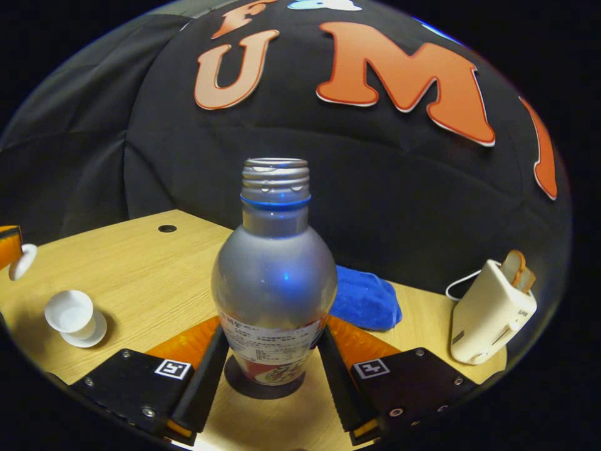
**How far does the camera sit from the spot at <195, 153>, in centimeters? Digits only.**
44.2

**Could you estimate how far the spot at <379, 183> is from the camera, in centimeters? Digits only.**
31.1

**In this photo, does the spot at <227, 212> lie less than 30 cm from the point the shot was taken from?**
No.

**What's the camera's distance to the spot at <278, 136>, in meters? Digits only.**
0.348

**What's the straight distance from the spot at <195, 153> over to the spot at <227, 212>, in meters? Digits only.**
0.203

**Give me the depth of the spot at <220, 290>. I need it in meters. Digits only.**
0.074

